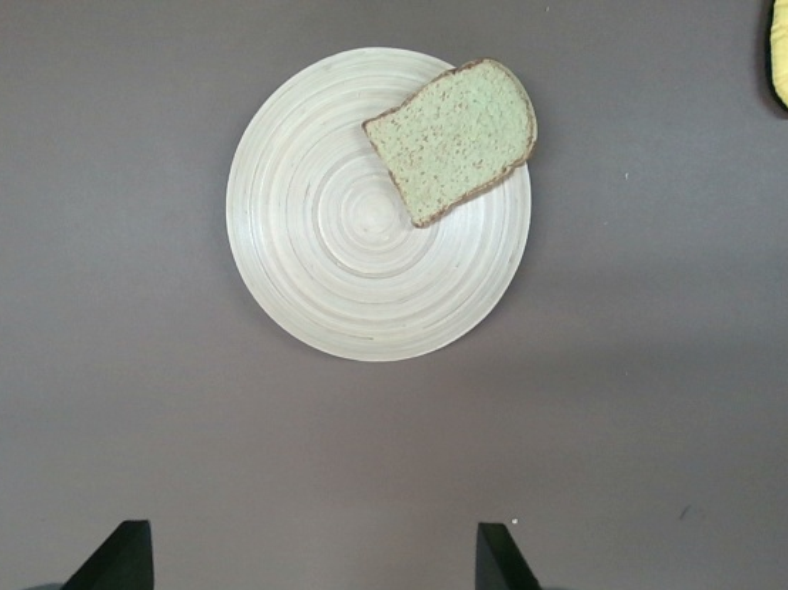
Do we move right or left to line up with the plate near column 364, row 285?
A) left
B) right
B
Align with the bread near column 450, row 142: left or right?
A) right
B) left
A
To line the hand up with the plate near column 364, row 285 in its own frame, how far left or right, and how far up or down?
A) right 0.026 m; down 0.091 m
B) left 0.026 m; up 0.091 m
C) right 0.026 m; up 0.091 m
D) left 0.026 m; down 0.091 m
C
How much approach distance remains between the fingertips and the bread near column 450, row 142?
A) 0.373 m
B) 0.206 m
A
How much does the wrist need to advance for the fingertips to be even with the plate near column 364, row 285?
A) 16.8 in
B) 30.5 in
A
